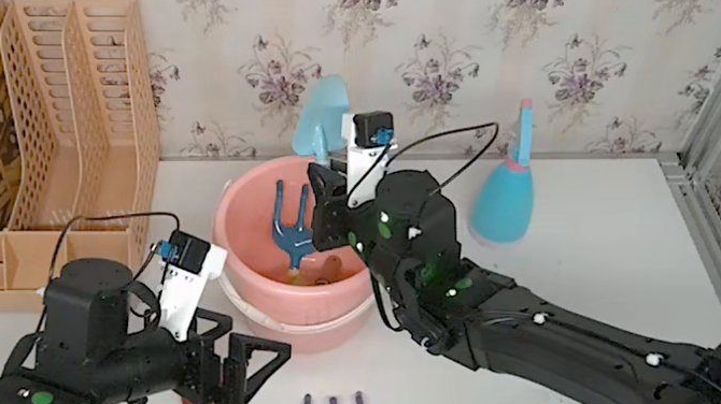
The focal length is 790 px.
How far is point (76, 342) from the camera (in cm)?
59.8
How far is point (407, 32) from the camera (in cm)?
111.9
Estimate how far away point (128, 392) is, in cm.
66.7
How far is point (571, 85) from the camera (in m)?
1.190
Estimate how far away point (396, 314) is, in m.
0.689
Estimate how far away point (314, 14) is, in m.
1.093
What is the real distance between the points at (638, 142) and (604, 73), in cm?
16.0
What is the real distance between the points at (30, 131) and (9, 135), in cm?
4.9
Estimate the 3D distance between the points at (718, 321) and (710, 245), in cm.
15.0
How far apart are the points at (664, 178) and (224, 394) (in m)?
0.862
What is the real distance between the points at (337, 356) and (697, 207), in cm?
63.6
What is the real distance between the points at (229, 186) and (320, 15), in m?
0.304
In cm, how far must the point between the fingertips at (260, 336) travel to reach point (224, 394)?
9.9
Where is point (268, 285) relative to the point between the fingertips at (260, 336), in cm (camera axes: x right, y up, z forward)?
0.4, 4.5, 8.8
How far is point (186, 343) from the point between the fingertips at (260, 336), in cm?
10.4
